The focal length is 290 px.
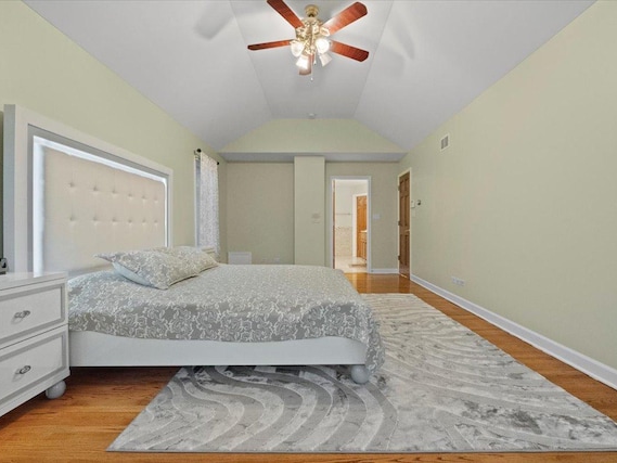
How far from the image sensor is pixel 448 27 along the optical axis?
2435 millimetres

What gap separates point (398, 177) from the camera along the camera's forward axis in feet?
19.2

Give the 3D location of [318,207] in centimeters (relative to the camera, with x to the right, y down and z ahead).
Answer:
(20, -46, 552)

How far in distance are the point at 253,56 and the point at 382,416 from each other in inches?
146

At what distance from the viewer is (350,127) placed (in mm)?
5164

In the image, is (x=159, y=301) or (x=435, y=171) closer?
(x=159, y=301)

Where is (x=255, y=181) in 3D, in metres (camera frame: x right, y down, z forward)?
(-1.09, -1.03, 5.92)

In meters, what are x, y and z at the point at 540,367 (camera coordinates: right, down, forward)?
(1.54, 0.90, 1.86)

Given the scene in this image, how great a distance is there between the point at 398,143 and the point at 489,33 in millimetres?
2822

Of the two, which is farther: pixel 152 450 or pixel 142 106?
pixel 142 106

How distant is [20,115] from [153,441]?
1794mm

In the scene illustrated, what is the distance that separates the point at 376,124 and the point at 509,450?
181 inches

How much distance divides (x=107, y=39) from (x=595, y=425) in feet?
12.2

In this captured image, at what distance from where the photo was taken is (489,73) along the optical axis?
2629mm

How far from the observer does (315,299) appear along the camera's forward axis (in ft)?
5.53

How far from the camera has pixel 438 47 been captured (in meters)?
2.69

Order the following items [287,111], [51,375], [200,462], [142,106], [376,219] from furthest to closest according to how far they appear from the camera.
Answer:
1. [376,219]
2. [287,111]
3. [142,106]
4. [51,375]
5. [200,462]

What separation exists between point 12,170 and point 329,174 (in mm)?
4916

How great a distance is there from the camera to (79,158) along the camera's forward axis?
78.9 inches

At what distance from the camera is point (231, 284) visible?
2018 millimetres

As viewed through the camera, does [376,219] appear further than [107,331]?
Yes

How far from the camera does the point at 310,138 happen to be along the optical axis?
204 inches

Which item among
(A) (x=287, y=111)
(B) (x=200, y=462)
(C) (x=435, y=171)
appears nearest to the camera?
(B) (x=200, y=462)
